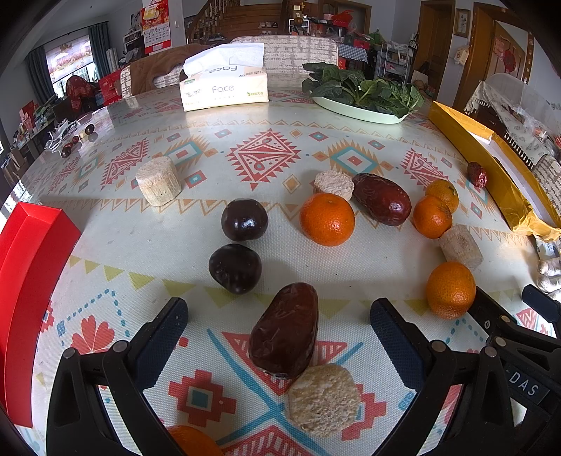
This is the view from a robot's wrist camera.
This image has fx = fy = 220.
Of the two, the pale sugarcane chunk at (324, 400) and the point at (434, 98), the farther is the point at (434, 98).
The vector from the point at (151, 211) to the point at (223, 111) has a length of 0.207 m.
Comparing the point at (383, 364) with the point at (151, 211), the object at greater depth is the point at (151, 211).
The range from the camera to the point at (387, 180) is 0.139 m.
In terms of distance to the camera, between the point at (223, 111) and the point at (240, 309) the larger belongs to the point at (223, 111).
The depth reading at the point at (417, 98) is 0.240 m.
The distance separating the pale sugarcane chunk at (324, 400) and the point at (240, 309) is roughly 0.067 m.
